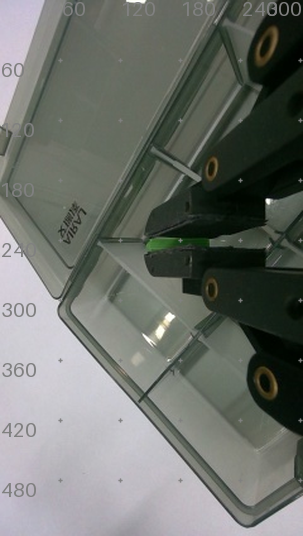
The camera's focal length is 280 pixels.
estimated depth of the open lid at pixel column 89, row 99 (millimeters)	173
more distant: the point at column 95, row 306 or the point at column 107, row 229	point at column 95, row 306
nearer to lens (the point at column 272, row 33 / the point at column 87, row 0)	point at column 272, row 33
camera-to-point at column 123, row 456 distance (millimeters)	191
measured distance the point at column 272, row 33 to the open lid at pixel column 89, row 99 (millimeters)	150
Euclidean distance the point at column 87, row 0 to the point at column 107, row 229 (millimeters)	148
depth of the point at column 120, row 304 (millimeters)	177
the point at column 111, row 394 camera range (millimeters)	190
